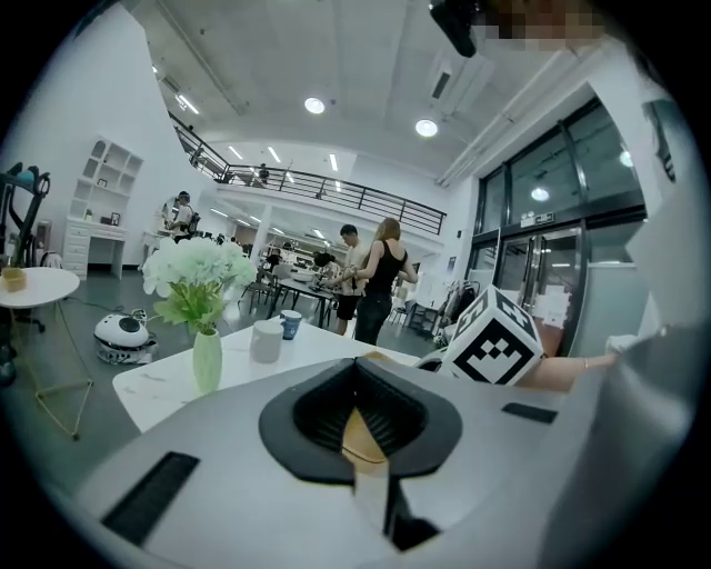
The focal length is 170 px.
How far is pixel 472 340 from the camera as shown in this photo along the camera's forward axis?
0.116 m

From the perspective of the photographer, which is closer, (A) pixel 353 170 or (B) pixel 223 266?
(B) pixel 223 266

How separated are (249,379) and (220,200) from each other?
616.4 centimetres

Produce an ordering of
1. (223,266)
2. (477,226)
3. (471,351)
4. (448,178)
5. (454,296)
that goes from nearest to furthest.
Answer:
(471,351), (223,266), (454,296), (477,226), (448,178)

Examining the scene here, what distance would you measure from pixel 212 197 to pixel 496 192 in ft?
24.691

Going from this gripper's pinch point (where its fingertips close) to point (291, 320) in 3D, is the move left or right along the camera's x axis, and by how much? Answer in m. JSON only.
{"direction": "left", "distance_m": 0.215}

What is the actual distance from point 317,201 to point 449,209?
379.5 cm

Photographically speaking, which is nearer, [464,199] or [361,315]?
[361,315]

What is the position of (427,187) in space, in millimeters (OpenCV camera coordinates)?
(2259, -2765, 4441)

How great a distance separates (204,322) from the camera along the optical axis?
205 millimetres

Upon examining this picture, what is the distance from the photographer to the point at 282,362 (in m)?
0.422

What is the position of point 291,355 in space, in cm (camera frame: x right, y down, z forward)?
(-18.7, 23.7, 47.6)

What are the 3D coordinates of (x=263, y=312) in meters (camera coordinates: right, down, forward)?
(-1.468, 0.568, 2.569)

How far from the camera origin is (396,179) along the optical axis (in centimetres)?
445.1

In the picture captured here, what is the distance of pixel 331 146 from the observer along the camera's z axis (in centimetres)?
408.5

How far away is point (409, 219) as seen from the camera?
175.35 inches

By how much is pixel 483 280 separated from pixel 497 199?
1.928 meters

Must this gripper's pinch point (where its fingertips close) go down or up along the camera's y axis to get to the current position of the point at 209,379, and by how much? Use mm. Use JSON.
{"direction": "down", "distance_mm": 132}

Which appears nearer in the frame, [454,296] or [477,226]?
[454,296]

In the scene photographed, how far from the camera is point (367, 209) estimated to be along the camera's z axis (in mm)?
4520

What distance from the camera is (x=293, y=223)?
16.337ft

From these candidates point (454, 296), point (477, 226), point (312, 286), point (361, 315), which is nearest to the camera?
point (361, 315)

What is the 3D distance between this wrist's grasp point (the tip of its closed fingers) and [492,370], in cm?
10.9

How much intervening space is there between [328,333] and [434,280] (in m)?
4.290

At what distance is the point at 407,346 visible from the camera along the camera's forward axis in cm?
289.8

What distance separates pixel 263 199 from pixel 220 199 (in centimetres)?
161.8

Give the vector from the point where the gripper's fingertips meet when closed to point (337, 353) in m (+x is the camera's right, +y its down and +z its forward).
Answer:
(-0.062, 0.217, 0.460)
